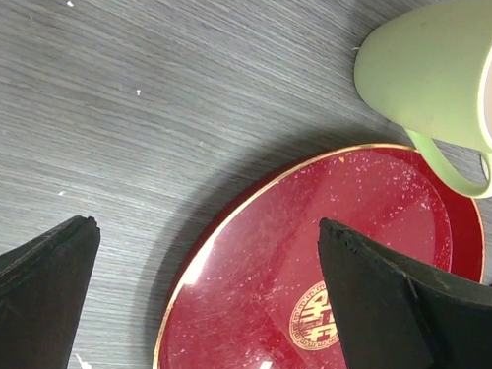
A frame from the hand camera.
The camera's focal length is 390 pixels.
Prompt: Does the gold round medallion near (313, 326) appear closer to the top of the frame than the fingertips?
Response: no

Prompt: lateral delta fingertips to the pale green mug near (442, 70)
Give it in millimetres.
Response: right by 117mm

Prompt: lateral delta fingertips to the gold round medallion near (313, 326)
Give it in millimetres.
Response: right by 86mm

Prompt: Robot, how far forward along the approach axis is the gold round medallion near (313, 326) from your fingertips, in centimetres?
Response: 2.9cm

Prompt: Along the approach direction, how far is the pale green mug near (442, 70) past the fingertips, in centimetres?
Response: 8.1cm

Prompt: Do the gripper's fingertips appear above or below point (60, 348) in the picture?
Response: above

